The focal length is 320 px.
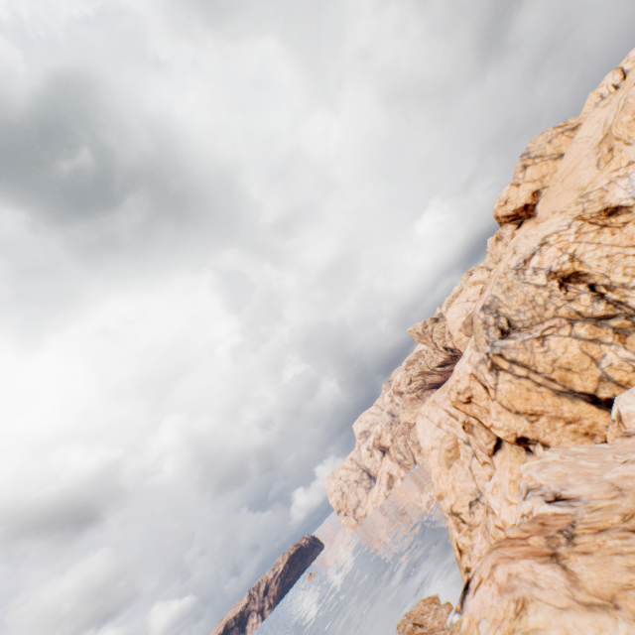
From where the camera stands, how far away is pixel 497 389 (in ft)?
96.0

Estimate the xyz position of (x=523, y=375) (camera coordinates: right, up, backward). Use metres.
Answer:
(17.51, -4.94, -27.00)

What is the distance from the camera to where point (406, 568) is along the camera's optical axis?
66062mm

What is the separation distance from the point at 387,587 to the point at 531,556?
73.9 meters

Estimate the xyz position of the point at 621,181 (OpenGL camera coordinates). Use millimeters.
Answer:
(24140, 10829, -25203)

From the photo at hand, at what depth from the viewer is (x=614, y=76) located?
151 feet

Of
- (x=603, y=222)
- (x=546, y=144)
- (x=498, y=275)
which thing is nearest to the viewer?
(x=603, y=222)

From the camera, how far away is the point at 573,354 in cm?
2362

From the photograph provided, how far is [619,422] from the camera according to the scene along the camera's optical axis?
16969 millimetres

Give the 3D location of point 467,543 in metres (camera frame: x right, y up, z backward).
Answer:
(21.20, -31.84, -44.78)

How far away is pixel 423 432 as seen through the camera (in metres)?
57.5

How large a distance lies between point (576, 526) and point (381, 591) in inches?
2967

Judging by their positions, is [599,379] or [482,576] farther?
[599,379]

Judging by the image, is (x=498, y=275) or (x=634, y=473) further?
(x=498, y=275)

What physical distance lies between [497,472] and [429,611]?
2737cm

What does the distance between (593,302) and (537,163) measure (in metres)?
30.4

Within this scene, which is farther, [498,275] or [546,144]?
[546,144]

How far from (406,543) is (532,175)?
273 feet

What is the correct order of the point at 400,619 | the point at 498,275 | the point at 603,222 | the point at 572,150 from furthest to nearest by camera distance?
the point at 400,619 → the point at 572,150 → the point at 498,275 → the point at 603,222

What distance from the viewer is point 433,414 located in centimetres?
5575

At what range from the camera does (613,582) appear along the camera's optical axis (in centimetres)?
836

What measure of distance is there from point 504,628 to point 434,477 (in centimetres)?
5162

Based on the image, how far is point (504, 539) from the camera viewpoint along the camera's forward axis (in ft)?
38.6
